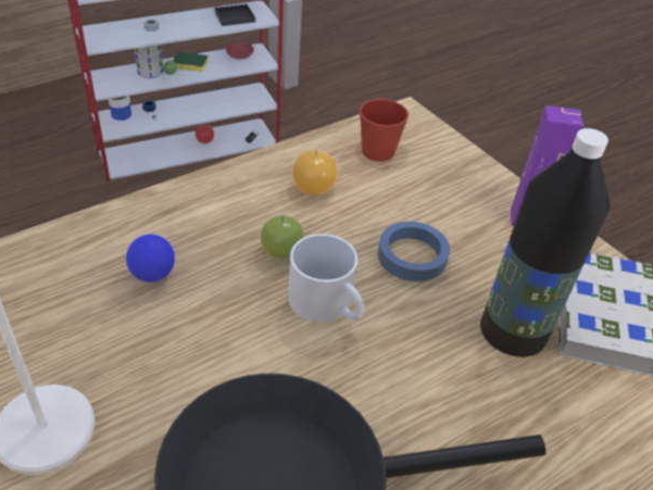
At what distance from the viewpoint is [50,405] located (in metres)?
0.789

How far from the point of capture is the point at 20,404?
30.97 inches

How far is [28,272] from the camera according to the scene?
0.952 meters

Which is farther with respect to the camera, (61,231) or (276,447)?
(61,231)

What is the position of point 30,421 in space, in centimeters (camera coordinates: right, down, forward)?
(-33.5, 20.0, 77.3)

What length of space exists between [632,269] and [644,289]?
0.120 feet

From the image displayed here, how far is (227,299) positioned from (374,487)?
1.091ft

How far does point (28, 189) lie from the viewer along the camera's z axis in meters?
2.155

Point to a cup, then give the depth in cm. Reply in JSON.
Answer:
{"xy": [381, 136], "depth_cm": 114.3}

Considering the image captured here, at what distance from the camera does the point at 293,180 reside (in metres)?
1.094

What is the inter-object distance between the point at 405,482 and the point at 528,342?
246 millimetres

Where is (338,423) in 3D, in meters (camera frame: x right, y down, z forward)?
(0.013, 0.203, 0.795)

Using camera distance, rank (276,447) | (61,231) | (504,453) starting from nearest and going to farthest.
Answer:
(504,453) → (276,447) → (61,231)

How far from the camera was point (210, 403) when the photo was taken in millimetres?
786

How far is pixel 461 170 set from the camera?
118.8 centimetres

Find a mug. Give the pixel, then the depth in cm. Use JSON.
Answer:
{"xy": [324, 265], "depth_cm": 97.2}

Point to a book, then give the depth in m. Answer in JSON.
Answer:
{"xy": [614, 317], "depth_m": 0.929}

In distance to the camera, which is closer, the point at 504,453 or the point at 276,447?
the point at 504,453

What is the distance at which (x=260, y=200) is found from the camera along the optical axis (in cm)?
109.6

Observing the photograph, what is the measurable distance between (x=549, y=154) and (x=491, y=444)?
44.3 cm
